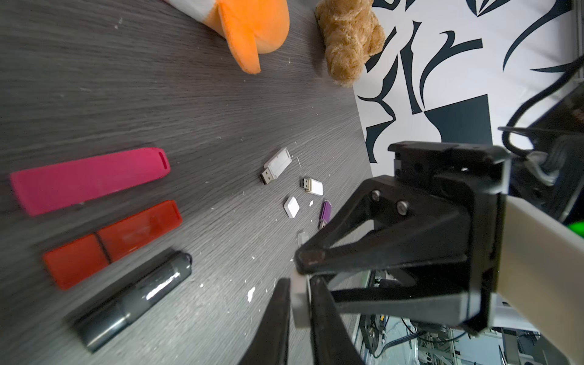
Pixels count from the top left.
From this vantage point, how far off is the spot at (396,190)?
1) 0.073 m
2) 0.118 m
2) 0.118 m

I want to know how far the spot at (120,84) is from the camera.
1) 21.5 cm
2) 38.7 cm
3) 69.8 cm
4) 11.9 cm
4) 11.9 cm

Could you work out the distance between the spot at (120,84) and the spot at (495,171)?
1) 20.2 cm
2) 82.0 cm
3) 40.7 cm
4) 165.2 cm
1) 20.2 cm

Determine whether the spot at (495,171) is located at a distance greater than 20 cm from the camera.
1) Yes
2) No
2) No

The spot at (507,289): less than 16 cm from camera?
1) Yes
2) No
1) Yes

